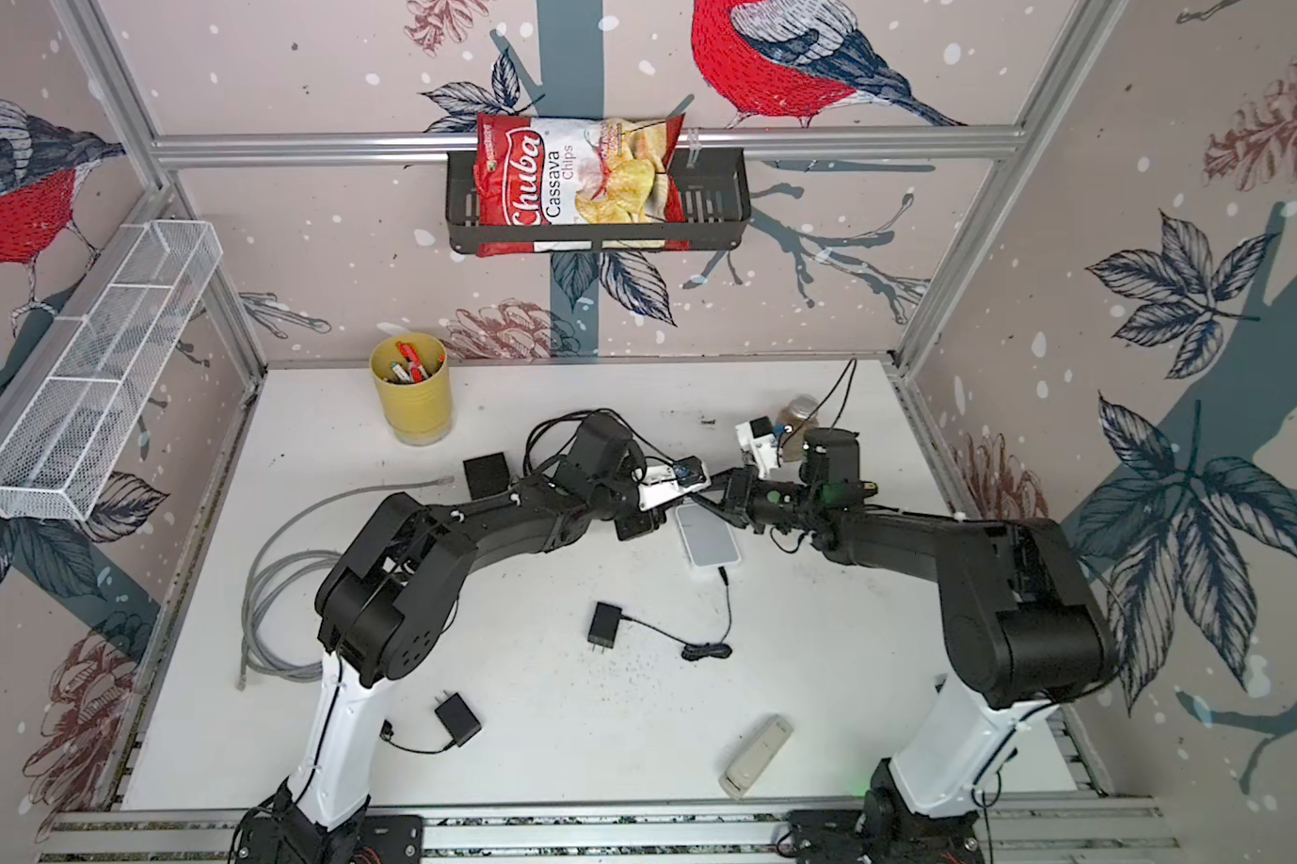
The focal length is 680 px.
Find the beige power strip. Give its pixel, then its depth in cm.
(768, 740), 79.0 cm
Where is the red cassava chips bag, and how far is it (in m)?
(528, 169), 0.887 m
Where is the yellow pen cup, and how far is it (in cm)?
(414, 385), 100.4 cm
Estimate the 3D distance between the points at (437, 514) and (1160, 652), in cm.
81.9
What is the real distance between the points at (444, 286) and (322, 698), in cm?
73.8
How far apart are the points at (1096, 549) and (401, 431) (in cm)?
95.9
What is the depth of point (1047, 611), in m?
0.514
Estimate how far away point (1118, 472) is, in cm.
80.8
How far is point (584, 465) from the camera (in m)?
0.776
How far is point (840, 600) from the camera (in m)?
0.939
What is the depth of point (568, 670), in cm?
88.6
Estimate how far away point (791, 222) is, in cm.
107.8
